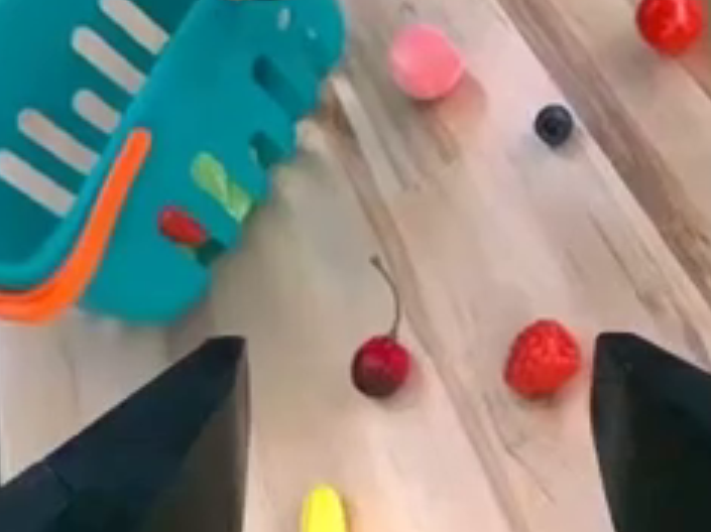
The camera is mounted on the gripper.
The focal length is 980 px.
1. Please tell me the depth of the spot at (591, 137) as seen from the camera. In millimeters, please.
Maybe 388 millimeters.
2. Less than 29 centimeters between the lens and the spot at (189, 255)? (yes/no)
no
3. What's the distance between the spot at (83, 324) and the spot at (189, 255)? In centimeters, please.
Just about 9.3 centimeters.
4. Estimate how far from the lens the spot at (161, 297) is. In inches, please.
It's roughly 16.9 inches from the lens.
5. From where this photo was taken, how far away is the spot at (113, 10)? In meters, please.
I'd say 0.519 meters.
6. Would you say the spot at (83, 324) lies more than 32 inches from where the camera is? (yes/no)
no
